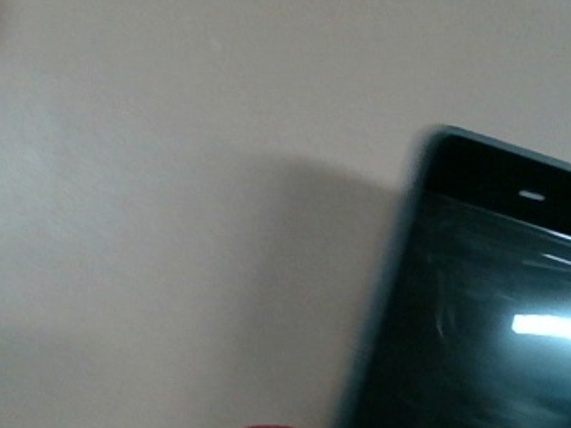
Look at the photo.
camera range to pixel [4, 415] (m) = 0.420
direct distance pixel [327, 100]–pixel [298, 86] (m) = 0.020
3D dist pixel [11, 71] to pixel [478, 189] (m) = 0.300
pixel [4, 415] ↔ pixel [255, 85] distance (m) = 0.266
camera-to-pixel [478, 189] distance (m) = 0.405
depth at pixel [298, 86] (m) = 0.433
pixel [327, 100] observed depth (m) = 0.433
